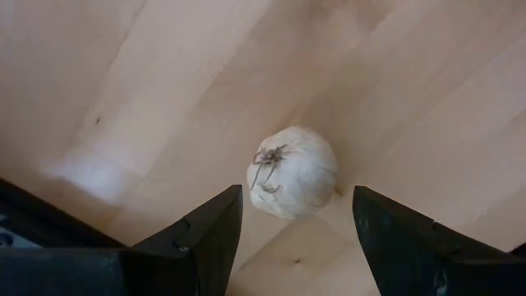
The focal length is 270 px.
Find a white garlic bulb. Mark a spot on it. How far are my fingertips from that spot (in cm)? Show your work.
Where the fingertips would meet: at (290, 197), depth ≈ 11.0 cm
White garlic bulb: at (292, 168), depth ≈ 11.8 cm
Forward = object depth - fingertip depth = 11.8 - 11.0 = 0.8 cm
Right of the fingertips ≈ 0.2 cm
Down from the fingertips ≈ -1.2 cm
Distance = √(forward² + right² + down²) = √(0.8² + 0.2² + (-1.2)²) = 1.5 cm
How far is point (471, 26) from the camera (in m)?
0.126
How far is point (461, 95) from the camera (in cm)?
14.0
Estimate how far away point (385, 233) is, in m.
0.069
